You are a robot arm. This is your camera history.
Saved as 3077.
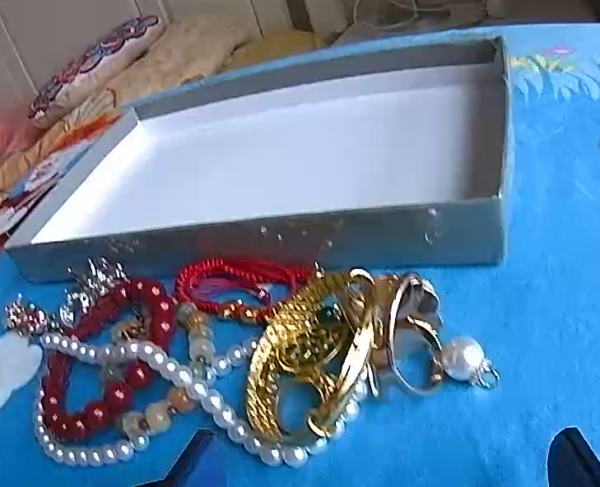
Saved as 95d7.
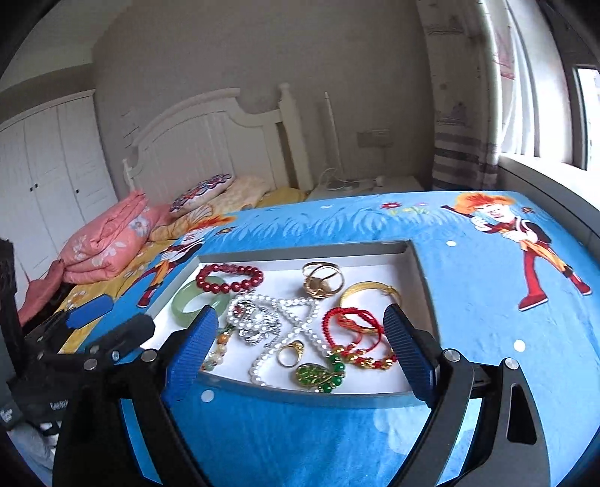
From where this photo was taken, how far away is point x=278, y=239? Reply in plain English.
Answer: About 0.375 meters.
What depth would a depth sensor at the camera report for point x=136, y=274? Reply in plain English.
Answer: It's roughly 0.751 meters from the lens.
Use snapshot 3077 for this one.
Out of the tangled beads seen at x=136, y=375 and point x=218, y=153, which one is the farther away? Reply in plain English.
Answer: Point x=218, y=153 lies farther out.
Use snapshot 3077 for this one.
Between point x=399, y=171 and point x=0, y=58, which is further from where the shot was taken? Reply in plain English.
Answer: point x=0, y=58
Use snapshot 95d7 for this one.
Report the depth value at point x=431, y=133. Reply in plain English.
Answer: 0.890 meters or so.
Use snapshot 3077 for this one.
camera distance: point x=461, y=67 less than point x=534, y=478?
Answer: No.
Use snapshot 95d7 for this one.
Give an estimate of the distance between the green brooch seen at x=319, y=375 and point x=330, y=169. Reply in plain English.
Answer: Just about 1.076 meters.
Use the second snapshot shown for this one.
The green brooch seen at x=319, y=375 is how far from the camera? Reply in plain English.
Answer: Somewhere near 0.152 meters.
